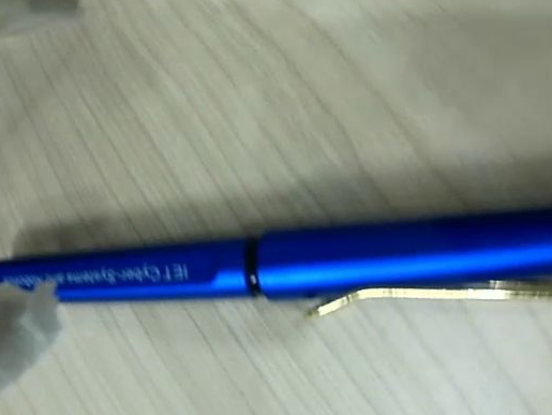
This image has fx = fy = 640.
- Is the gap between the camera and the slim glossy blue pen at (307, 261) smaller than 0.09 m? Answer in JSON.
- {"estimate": false}
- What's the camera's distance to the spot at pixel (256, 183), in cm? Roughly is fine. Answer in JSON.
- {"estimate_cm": 12}
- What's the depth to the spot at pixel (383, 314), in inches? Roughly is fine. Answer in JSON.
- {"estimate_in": 4}
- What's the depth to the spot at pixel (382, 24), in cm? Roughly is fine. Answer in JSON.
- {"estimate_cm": 12}
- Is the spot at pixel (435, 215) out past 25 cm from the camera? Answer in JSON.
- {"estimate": false}
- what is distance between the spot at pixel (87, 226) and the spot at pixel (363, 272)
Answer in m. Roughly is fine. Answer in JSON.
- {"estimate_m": 0.06}
